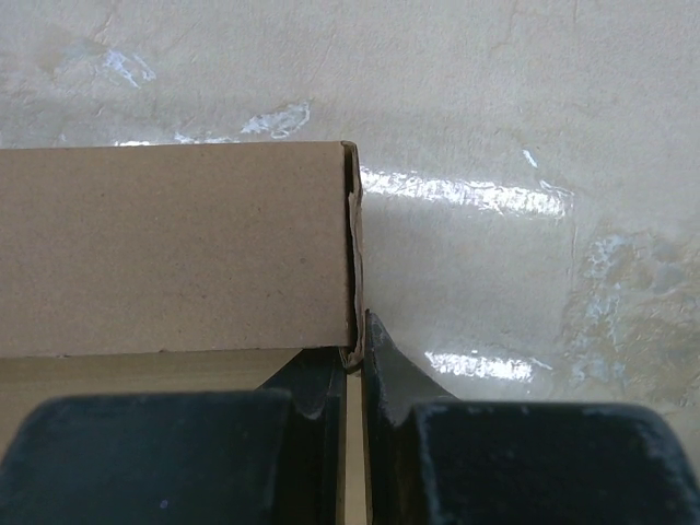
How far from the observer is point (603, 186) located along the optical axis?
20.1cm

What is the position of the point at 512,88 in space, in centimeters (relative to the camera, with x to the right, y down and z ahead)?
(7.1, -8.3, 19.6)

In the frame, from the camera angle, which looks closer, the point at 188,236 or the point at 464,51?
the point at 188,236

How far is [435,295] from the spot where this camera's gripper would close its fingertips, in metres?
0.070

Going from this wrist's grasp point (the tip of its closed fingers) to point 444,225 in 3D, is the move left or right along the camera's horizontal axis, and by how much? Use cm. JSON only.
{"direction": "right", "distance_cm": 4.2}

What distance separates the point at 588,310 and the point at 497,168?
0.269 feet

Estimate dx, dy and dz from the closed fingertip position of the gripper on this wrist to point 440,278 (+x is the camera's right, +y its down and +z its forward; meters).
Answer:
(0.040, -0.014, 0.057)

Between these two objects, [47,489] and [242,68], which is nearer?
[47,489]

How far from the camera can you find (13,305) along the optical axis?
0.306 ft

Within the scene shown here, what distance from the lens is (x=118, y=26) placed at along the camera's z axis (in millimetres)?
195

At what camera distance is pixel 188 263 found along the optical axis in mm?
96

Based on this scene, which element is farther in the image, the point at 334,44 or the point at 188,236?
the point at 334,44

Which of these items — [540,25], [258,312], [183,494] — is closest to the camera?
[183,494]

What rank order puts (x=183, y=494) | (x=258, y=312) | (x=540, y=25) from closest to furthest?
(x=183, y=494) → (x=258, y=312) → (x=540, y=25)

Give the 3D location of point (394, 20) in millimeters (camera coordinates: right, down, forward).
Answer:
(16, -113, 193)

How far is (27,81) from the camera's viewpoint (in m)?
0.199

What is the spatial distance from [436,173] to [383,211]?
0.031 m

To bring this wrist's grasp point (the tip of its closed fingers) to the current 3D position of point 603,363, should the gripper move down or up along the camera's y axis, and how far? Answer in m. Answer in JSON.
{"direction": "down", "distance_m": 0.029}

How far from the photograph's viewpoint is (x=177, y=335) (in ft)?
0.301

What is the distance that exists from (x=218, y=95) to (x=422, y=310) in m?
0.139

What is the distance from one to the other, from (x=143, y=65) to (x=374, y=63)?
0.107 metres

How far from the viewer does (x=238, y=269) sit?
0.315 ft

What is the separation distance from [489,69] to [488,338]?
126mm

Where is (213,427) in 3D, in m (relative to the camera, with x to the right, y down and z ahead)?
(-0.011, 0.012, 0.032)

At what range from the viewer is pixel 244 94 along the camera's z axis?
0.650 feet

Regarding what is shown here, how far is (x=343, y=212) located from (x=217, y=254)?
1.20 inches

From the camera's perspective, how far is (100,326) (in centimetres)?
9.2
